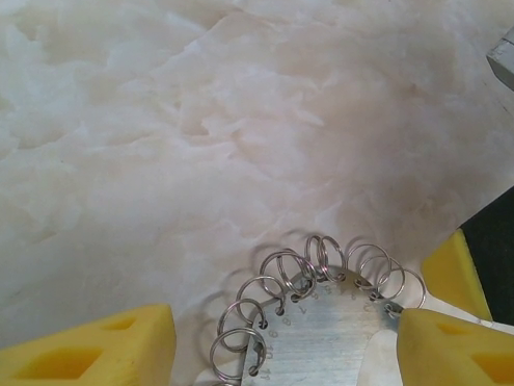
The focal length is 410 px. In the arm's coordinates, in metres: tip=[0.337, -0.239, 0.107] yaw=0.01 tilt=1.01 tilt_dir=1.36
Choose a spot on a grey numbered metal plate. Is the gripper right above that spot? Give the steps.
Grey numbered metal plate: pixel (305, 382)
Where the gripper would land: (213, 362)
Offset right in the image ≈ 0.041 m
Offset up in the image ≈ -0.006 m
Image right, in the arm's axes = (cos(yaw), sin(yaw)) = (cos(0.01), sin(0.01)) = (1.000, 0.010)
Image up, in the arm's axes = (-sin(yaw), cos(yaw)) = (-0.010, 1.000)
Move = offset right * image right + offset up * image up = 0.041 * (1.000, 0.010) + (-0.006) * (-0.010, 1.000) = (0.041, -0.006) m
New position = tip + move = (0.337, -0.239) + (0.041, -0.006) = (0.378, -0.245) m
Length of the move = sqrt(0.041^2 + (-0.006)^2) = 0.041 m
Lined up (within 0.02 m)? 0.041 >= 0.02, so no
